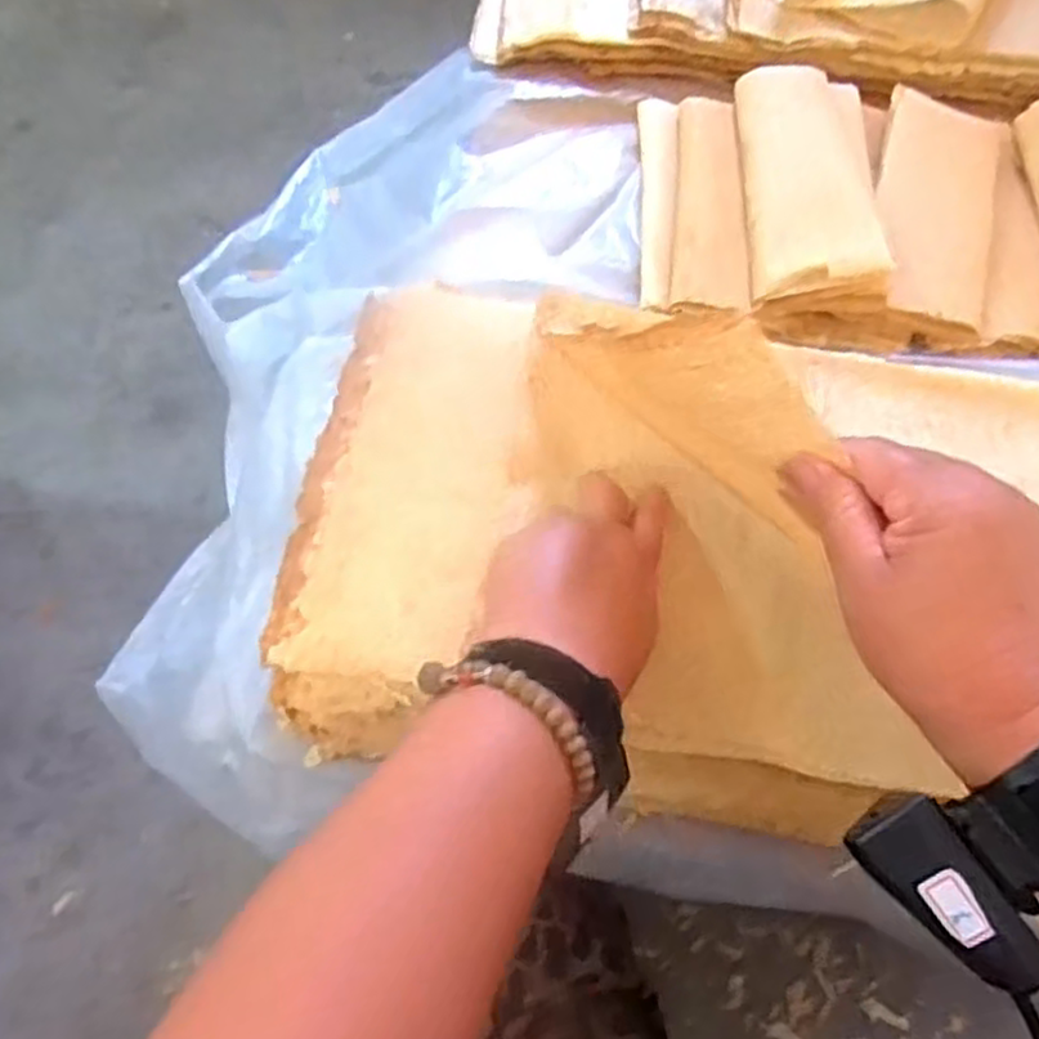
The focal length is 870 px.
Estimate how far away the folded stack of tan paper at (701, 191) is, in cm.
72.7
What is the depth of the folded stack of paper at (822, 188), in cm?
71.2
